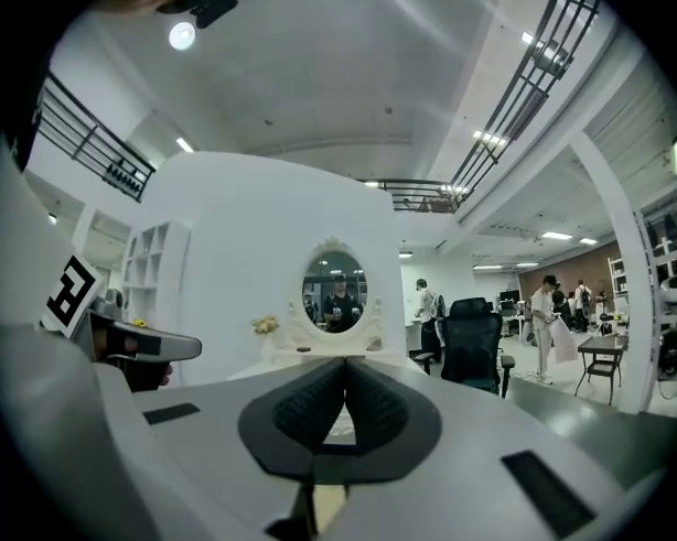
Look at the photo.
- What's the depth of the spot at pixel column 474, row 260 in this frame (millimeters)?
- 4192 mm
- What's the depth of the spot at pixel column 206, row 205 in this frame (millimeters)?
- 1521 mm
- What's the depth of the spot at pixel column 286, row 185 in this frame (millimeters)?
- 1447 mm
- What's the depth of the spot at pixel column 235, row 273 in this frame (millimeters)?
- 1282 mm
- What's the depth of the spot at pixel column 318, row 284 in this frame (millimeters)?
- 1214 mm
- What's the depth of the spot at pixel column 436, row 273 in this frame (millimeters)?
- 4015 mm
